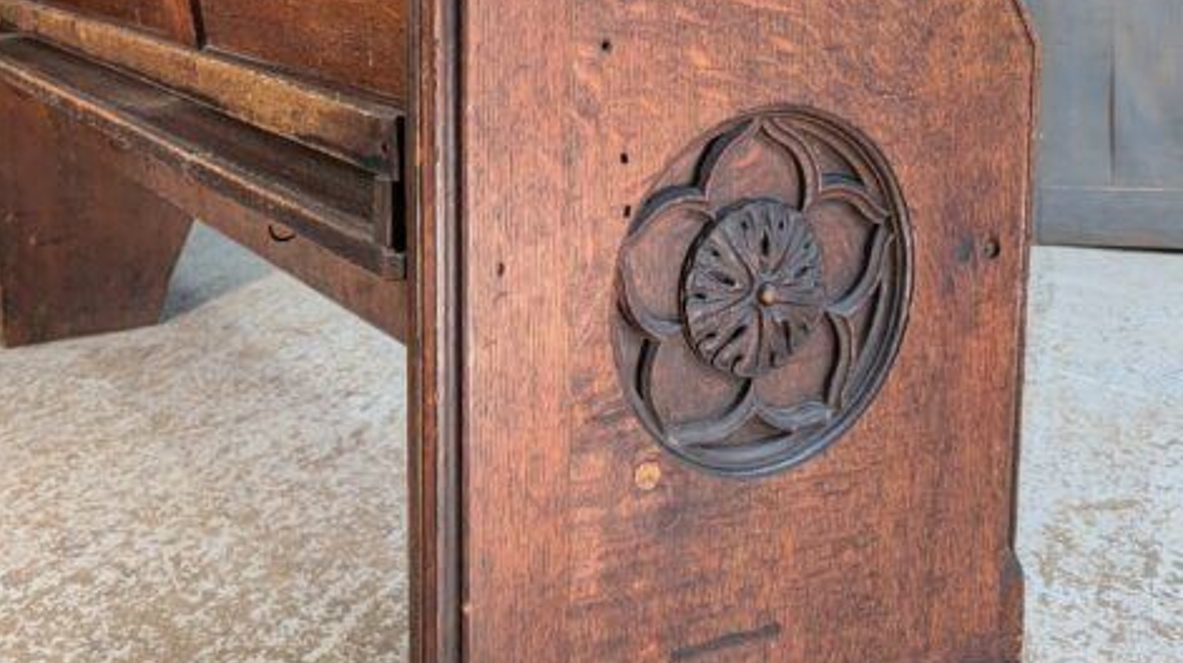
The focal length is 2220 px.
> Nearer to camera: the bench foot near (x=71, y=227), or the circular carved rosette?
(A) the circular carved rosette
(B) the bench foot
A
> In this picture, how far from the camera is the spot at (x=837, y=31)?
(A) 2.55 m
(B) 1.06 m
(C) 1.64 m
C
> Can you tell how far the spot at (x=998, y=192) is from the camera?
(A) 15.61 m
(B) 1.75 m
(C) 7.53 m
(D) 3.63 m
B
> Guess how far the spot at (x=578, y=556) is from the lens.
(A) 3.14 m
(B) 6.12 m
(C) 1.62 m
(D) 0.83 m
C
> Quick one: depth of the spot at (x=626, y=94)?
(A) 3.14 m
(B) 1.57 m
B
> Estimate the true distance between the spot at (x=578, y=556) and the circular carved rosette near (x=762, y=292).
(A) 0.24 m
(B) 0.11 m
A
